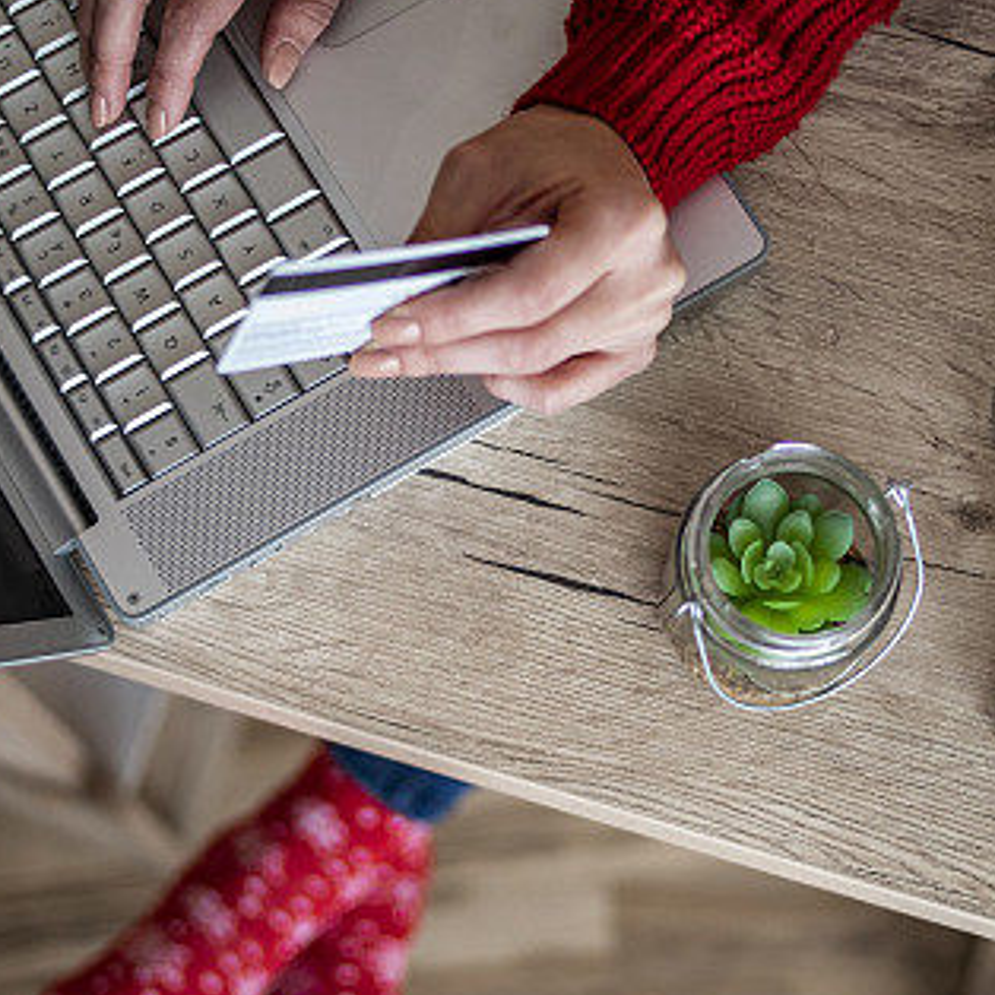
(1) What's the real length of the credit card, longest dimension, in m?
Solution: 0.095
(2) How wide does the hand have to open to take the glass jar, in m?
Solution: 0.082
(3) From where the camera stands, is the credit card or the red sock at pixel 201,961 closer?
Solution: credit card
